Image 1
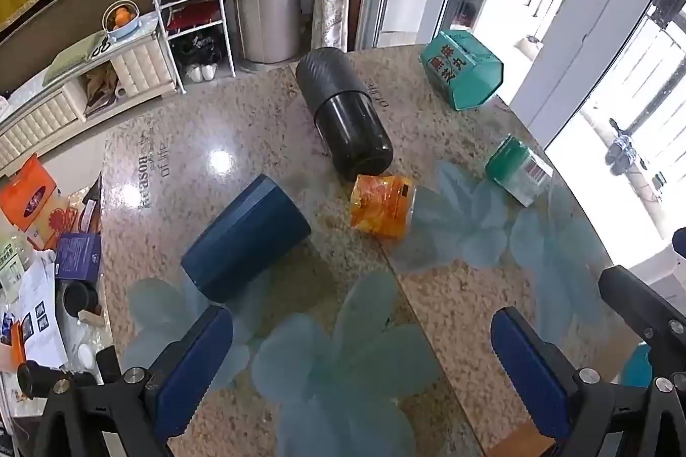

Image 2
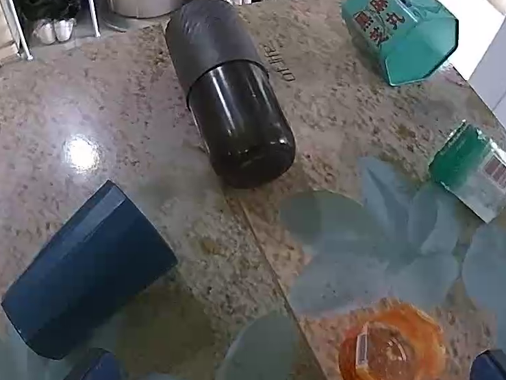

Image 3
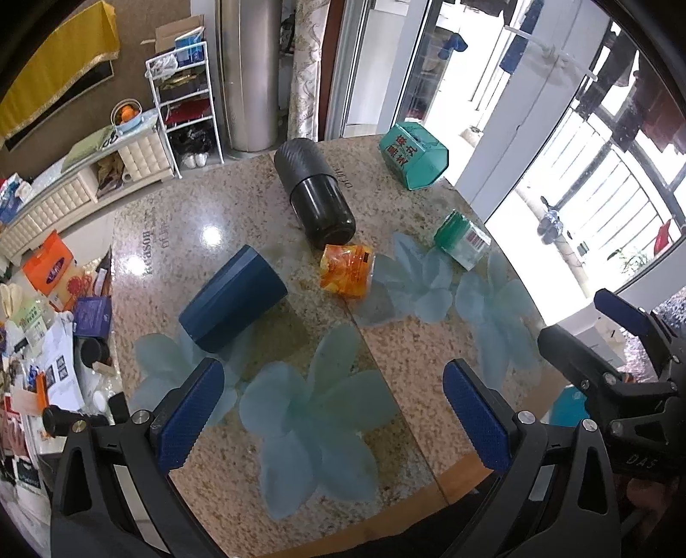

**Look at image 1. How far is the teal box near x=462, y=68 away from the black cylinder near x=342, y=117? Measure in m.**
0.193 metres

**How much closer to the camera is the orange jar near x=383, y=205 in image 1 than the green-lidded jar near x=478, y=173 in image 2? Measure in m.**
0.051 metres

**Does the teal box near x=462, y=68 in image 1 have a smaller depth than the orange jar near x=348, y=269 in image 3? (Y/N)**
N

